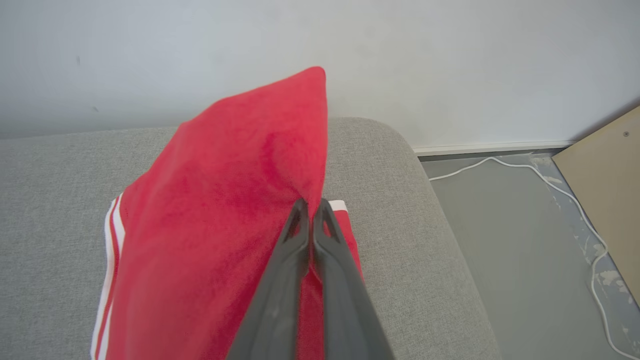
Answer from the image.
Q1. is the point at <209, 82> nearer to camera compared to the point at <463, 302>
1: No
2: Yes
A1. 1

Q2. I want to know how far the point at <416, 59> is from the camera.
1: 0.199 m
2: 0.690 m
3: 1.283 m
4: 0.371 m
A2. 4

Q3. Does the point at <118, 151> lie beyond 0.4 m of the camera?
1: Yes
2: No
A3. 2

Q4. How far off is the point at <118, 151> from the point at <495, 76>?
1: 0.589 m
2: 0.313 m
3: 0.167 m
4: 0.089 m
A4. 1

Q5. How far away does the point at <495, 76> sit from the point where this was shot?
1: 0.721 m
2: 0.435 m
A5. 2

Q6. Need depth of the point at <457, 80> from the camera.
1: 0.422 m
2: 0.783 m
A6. 1

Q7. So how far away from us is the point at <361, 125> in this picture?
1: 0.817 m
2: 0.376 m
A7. 2

